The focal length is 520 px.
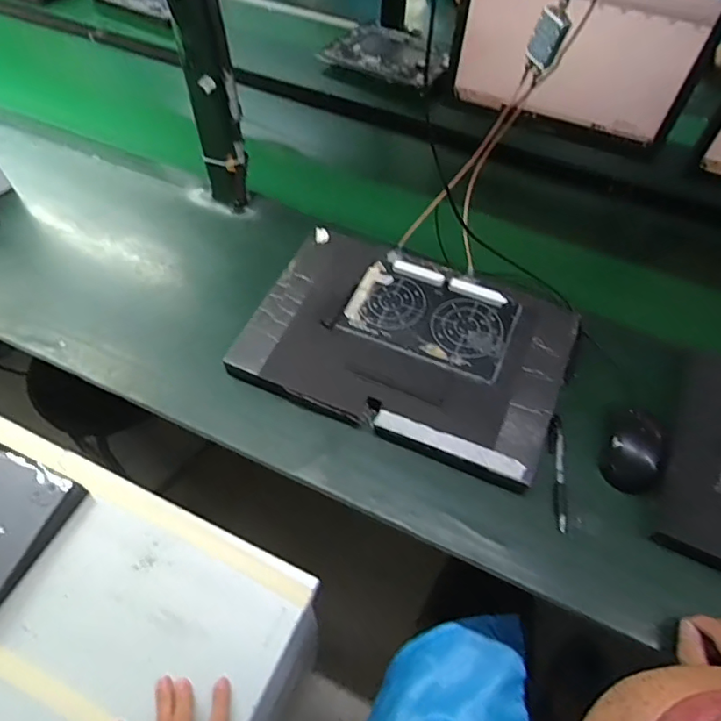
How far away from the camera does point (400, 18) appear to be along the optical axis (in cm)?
123.0

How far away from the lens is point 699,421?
1.975ft

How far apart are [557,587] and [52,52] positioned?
135.9cm

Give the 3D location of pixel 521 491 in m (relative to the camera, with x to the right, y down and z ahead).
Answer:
(0.173, 0.141, 0.566)

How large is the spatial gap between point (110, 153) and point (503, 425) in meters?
0.797

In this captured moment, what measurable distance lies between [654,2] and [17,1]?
1.310 meters

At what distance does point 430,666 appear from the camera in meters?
0.619

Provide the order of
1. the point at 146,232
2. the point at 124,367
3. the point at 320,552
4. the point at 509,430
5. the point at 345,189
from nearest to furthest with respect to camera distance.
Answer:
the point at 509,430
the point at 124,367
the point at 146,232
the point at 345,189
the point at 320,552

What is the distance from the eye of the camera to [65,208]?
0.838 metres

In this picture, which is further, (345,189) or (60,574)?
(345,189)

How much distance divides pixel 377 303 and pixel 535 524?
327mm

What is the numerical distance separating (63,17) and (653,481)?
4.758ft

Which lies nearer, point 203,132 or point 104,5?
point 203,132

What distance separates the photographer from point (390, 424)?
1.979 feet

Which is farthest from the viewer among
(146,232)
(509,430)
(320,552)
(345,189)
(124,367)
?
(320,552)

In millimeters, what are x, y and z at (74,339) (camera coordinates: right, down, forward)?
(-382, -27, 699)

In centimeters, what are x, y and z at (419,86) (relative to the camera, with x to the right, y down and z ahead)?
(11.7, -54.2, 103.7)

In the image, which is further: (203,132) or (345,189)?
(345,189)

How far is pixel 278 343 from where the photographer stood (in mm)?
657

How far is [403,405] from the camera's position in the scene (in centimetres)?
60.9

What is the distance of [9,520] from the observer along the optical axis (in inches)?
25.30

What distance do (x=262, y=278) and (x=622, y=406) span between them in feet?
1.632

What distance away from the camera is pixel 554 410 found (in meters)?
0.628
